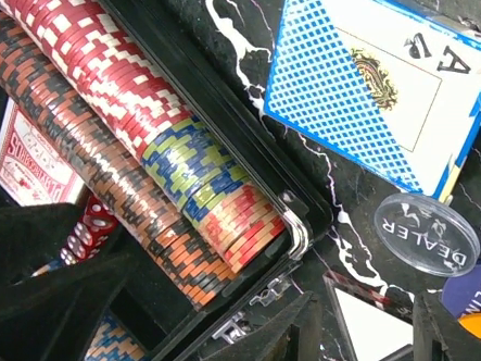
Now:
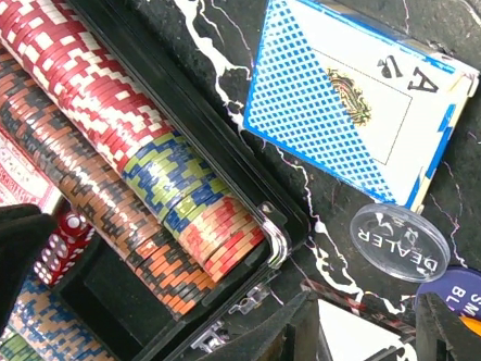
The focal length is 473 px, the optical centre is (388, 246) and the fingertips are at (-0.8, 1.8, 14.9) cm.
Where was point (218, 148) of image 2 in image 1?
[238, 134]
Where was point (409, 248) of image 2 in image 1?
[437, 240]
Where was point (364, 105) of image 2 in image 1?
[390, 87]
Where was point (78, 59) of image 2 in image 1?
[96, 42]
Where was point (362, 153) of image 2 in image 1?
[387, 140]
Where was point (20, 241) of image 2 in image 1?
[46, 231]
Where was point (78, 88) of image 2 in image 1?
[96, 72]
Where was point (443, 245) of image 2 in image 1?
[472, 237]
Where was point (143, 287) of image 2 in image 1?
[164, 276]
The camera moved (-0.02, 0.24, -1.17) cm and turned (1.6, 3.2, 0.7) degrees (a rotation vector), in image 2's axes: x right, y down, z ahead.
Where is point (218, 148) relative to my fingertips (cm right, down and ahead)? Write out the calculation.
Match in image 1: (238, 134)
Lens distortion: small
With the camera's turn undone = (238, 134) rotated by (-1.6, -3.2, -0.7) degrees = (208, 148)
Disparity in x = 208 - 218 = -10 px
Pixels from centre = 208 - 388 = -180 px
Depth = (focal length * move right - pixels from centre * move ahead) / disparity = (473 * (-0.02) - (-180) * (-1.17)) / (-10) = (-9.46 - 210.6) / (-10) = -220.06 / (-10) = 22.0 cm
Right of the camera = (x - centre x) * depth / focal length = (218 - 388) * 22.0 / 473 = -7.9 cm
Down from the camera = (y - centre y) * depth / focal length = (148 - 246) * 22.0 / 473 = -4.6 cm
From the fingertips = (right, down, depth) - fingertips = (-7.9, -4.6, 22.0) - (-0.8, 1.8, 14.9) = (-7.1, -6.4, 7.1) cm
Between the fingers? no
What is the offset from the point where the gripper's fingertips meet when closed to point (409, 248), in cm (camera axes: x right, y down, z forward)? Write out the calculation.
Match in image 1: (437, 240)
Lens distortion: small
With the camera's turn undone = (437, 240) rotated by (-1.6, -3.2, -0.7) degrees = (410, 253)
Disparity in y = 253 - 248 = 5 px, too small to triangulate
Estimated depth: about 22.9 cm
Right of the camera = (x - centre x) * depth / focal length = (409 - 388) * 22.9 / 473 = 1.0 cm
Down from the camera = (y - centre y) * depth / focal length = (248 - 246) * 22.9 / 473 = 0.1 cm
From the fingertips = (right, down, depth) - fingertips = (1.0, 0.1, 22.9) - (-0.8, 1.8, 14.9) = (1.8, -1.7, 8.0) cm
Between the fingers? no
